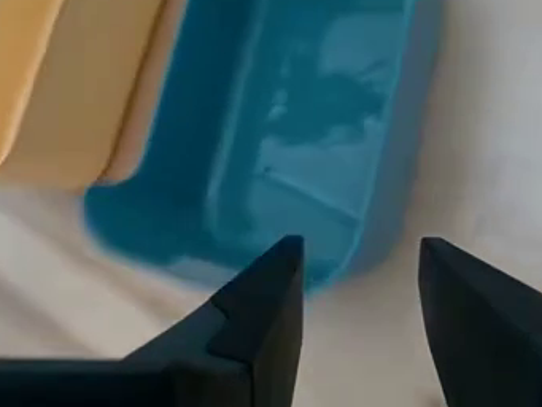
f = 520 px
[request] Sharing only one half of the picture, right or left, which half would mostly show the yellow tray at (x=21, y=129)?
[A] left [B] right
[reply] [A]
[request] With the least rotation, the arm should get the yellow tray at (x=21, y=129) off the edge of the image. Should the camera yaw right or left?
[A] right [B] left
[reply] [A]
